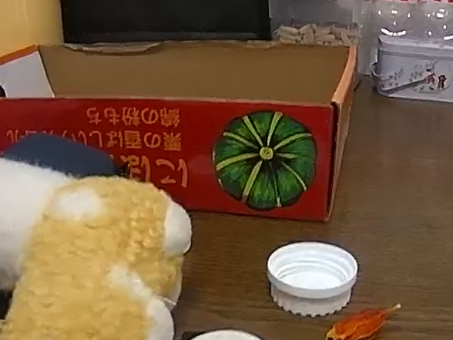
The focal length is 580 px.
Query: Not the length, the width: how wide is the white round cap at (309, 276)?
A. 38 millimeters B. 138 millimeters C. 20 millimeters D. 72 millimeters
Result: A
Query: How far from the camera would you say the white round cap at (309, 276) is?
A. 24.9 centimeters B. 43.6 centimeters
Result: A
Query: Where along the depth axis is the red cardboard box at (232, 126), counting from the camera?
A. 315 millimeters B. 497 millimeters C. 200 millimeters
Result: A
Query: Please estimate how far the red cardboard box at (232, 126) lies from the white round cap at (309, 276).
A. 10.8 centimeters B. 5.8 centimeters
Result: A
